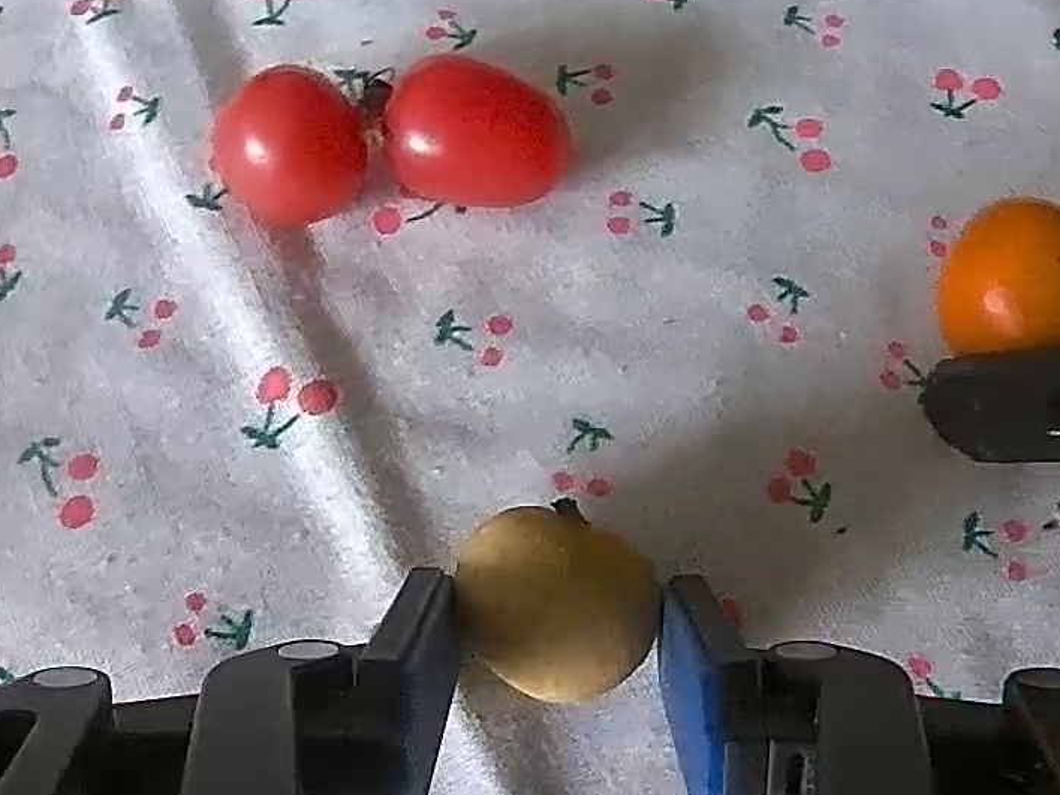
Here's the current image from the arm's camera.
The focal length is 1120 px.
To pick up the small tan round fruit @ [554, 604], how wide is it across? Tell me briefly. Approximately 28 millimeters.
